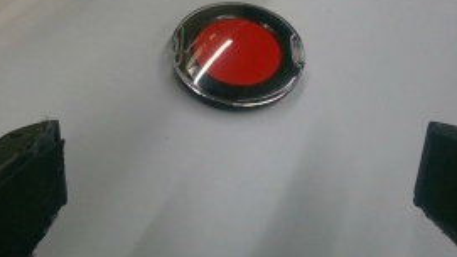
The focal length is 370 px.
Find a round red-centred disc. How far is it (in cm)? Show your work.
Pixel: (238, 53)
Edges: (196, 52), (280, 52)
Size in the image = 280 - 196 = 84 px
Real size ≈ 4.0 cm
Distance from the camera = focal length · real size / size in the image = 370 · 4.0 / 84 = 17.6 cm
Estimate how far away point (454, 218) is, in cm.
7.7
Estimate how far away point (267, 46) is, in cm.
17.4
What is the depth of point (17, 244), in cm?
6.8
